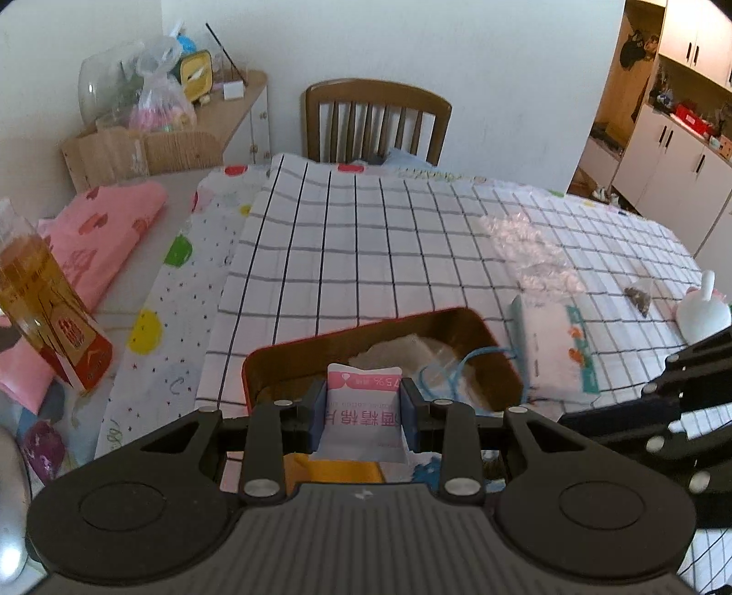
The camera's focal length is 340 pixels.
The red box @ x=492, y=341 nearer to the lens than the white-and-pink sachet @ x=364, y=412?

no

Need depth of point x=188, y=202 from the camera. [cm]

That's 44 cm.

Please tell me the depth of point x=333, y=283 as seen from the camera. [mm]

357 mm, roughly.

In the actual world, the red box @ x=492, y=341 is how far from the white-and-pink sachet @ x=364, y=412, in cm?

Just about 14 cm.

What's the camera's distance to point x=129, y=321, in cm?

Estimated at 30 cm.

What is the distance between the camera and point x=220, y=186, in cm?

That's 46 cm.

